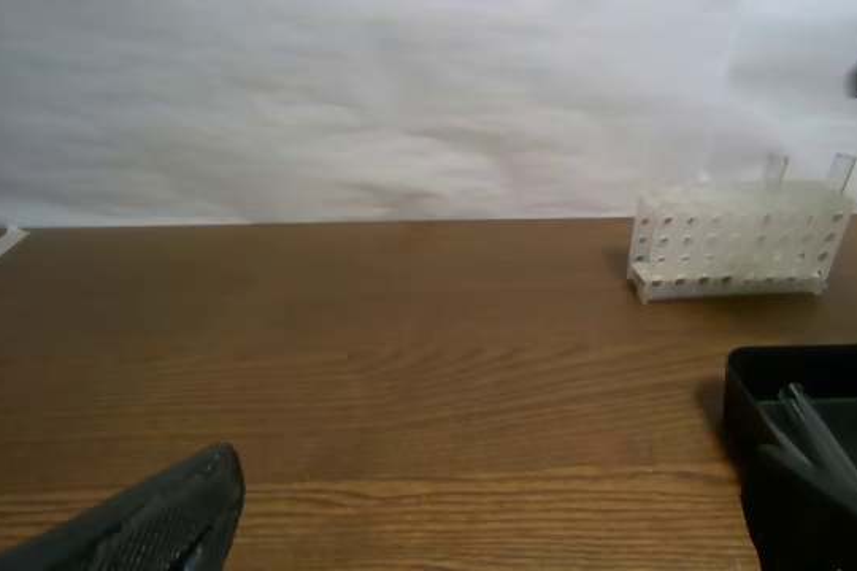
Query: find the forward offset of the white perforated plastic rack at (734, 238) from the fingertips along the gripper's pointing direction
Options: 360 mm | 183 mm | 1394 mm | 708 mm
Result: 360 mm
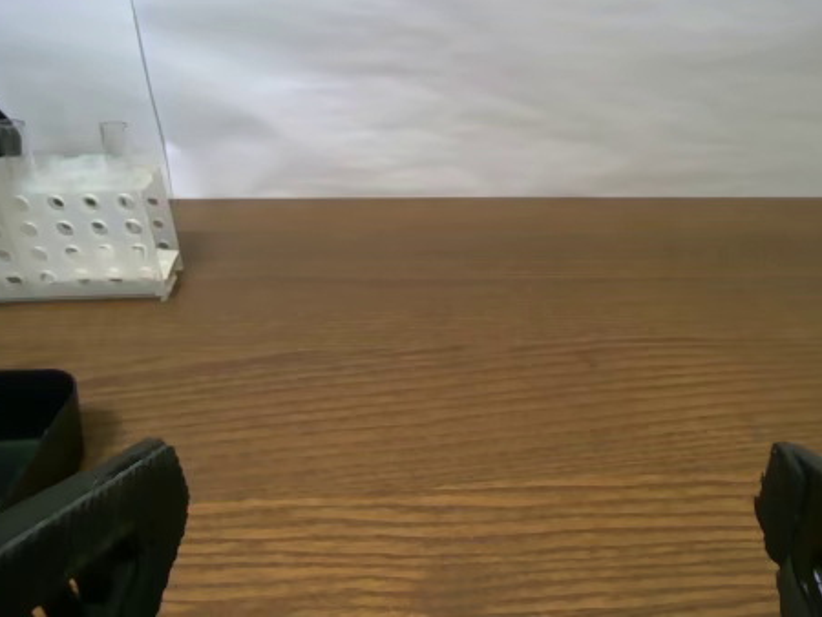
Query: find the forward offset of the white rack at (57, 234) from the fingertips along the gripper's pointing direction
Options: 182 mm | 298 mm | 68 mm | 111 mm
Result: 298 mm
